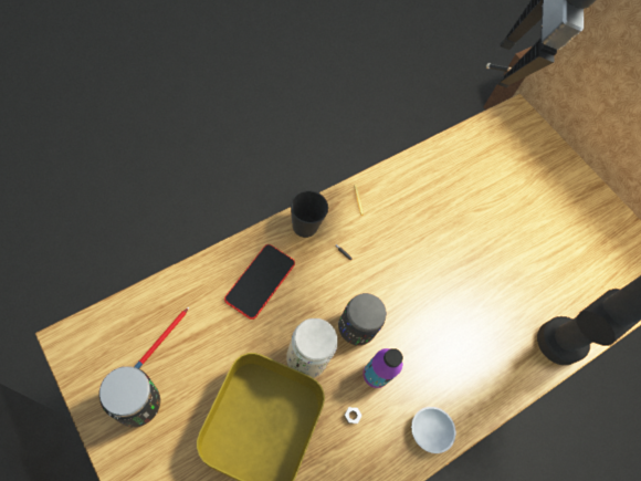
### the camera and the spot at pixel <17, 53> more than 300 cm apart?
Nope

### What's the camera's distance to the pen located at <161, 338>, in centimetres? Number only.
96.9

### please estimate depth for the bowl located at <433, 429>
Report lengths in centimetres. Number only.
97.1

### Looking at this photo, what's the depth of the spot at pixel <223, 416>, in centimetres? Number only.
93.0

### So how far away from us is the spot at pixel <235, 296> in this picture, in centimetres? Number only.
102.7

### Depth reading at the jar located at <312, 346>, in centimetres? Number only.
87.2

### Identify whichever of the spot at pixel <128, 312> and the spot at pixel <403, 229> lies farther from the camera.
spot at pixel <403, 229>

